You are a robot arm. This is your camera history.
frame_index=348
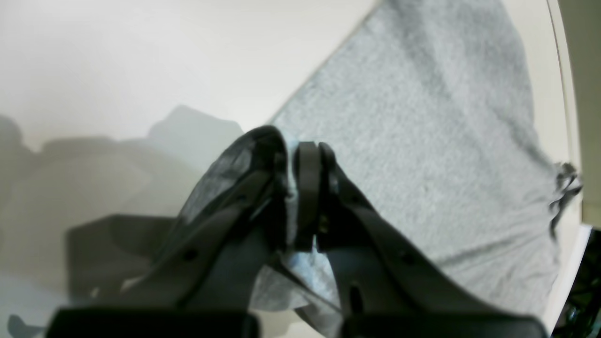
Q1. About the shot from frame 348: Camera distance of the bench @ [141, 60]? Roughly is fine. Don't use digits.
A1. One hundred eighteen millimetres

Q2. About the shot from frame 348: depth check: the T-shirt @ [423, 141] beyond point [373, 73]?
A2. Yes

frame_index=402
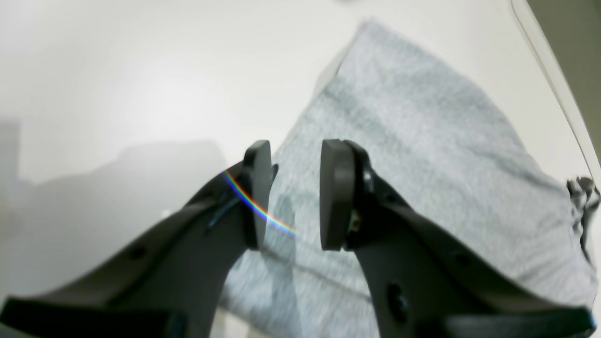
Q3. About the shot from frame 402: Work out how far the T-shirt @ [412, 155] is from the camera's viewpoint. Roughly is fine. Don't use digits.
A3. Two hundred sixty-three millimetres

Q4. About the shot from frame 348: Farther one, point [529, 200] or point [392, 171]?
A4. Point [529, 200]

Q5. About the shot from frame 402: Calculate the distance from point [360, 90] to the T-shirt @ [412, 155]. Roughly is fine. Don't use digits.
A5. Eighty-eight millimetres

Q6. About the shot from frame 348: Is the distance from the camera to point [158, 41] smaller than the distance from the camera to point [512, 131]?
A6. Yes

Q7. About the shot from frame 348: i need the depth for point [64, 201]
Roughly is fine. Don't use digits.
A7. One hundred nine millimetres

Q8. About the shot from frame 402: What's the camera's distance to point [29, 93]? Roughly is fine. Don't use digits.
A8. One hundred thirty-nine millimetres

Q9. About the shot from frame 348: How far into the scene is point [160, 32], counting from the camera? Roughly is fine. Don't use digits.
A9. One hundred twenty millimetres

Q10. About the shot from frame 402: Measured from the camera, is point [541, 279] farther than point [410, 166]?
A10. Yes

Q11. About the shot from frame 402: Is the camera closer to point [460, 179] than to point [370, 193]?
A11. No

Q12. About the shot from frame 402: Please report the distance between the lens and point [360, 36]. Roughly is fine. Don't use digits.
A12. Two hundred forty millimetres

